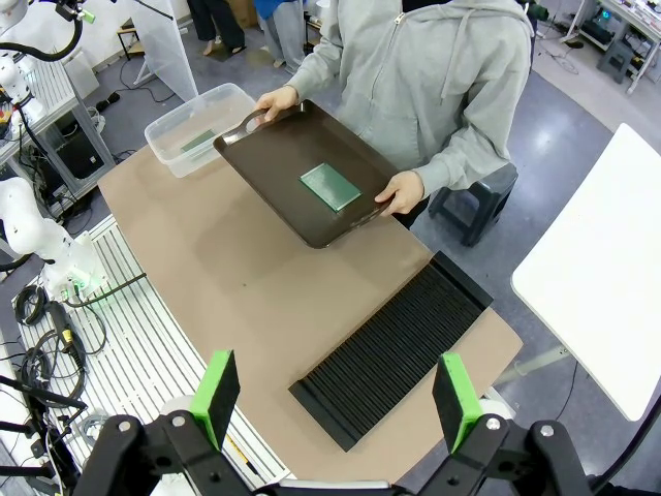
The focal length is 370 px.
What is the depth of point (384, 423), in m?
0.73
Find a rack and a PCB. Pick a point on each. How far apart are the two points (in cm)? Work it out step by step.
Rack: at (387, 346), depth ≈ 79.1 cm
PCB: at (331, 186), depth ≈ 78.7 cm
Gap across the image ≈ 37.0 cm
Depth gap = 79.1 − 78.7 = 0.4 cm
Straight-line distance = √(gap across the image² + depth gap²) = √(37.0² + 0.4²) = 37.0 cm
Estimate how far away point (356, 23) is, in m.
0.71
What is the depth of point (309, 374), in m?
0.76
